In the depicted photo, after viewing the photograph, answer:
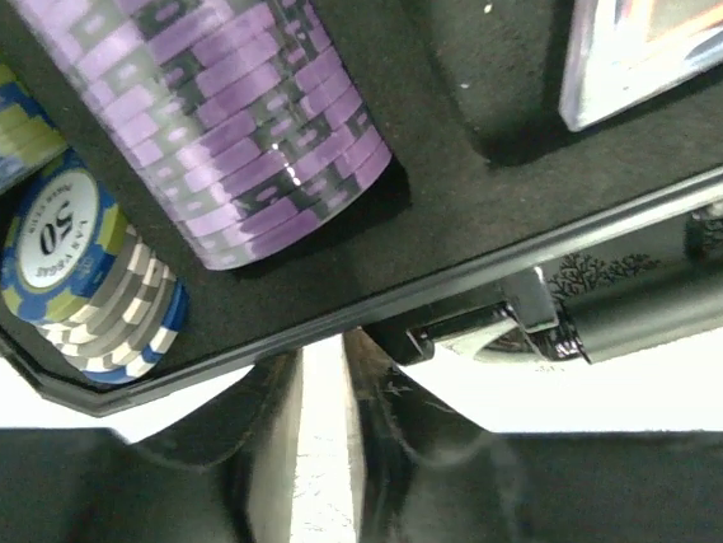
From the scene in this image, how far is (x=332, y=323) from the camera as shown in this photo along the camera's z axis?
10.9 centimetres

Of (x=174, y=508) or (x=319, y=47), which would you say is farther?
(x=319, y=47)

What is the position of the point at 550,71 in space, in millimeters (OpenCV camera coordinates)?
(30, -32, 89)

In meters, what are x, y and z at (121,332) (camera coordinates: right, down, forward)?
(-0.049, 0.013, 0.109)

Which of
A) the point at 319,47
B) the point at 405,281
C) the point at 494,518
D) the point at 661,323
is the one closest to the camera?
the point at 494,518

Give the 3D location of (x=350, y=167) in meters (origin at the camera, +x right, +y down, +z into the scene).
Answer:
(-0.002, -0.016, 0.083)

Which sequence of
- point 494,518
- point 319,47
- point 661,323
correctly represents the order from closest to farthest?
point 494,518 → point 319,47 → point 661,323

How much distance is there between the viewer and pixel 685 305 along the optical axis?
5.11 inches

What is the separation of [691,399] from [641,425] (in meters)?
0.017

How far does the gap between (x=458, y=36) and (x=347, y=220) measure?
35 millimetres

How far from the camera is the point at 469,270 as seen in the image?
9.9 centimetres

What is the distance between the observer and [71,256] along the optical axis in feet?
0.350

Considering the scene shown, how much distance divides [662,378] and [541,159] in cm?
11.4

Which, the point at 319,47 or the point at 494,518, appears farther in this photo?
the point at 319,47

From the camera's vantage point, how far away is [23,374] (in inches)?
5.20

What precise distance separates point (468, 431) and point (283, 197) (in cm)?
4.3

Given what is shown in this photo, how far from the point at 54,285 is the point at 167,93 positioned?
57 mm

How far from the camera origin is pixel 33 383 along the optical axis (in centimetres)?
13.3

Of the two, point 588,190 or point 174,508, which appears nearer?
point 174,508

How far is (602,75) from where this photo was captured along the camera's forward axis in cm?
8.2

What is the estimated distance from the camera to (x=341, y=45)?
0.081m

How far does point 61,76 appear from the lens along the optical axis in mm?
88
